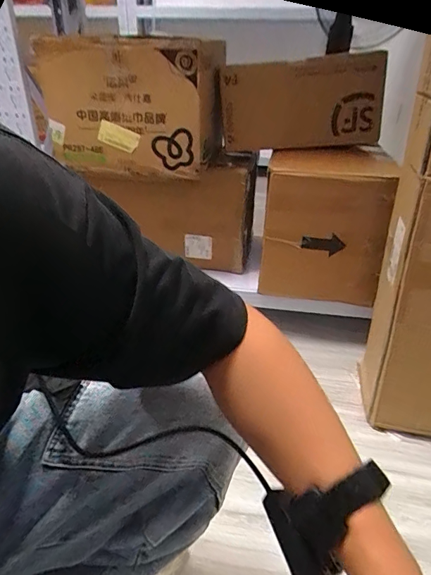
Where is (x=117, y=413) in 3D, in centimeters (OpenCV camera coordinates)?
(-9.8, 12.7, 40.1)

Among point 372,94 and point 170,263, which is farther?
point 372,94

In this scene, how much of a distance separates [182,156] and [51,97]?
1.118 feet

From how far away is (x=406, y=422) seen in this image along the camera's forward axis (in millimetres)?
860

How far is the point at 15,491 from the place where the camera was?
0.39 metres

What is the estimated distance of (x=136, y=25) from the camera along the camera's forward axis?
6.901ft

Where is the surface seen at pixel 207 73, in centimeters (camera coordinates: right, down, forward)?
(-1.9, -49.1, 92.1)

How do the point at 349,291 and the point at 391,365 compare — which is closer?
the point at 391,365

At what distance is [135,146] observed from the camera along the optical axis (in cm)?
98.0

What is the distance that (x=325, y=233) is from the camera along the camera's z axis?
3.264 ft

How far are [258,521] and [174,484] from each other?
15.73 inches

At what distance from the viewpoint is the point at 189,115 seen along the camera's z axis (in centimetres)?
93.2

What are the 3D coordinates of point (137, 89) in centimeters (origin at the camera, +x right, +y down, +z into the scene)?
(-17.7, -45.1, 91.2)

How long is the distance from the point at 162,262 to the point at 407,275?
2.036ft

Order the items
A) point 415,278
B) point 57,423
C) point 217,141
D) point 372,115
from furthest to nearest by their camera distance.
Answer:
point 217,141 → point 372,115 → point 415,278 → point 57,423

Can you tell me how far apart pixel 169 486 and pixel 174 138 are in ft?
2.57

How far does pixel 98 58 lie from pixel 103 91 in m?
0.07

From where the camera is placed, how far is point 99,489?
0.39 m

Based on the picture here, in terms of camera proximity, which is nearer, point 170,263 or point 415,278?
point 170,263

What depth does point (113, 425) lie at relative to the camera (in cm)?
39.8

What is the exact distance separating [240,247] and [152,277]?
0.90 meters

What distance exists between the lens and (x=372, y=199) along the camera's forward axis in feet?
3.03

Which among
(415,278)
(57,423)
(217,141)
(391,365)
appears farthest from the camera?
(217,141)
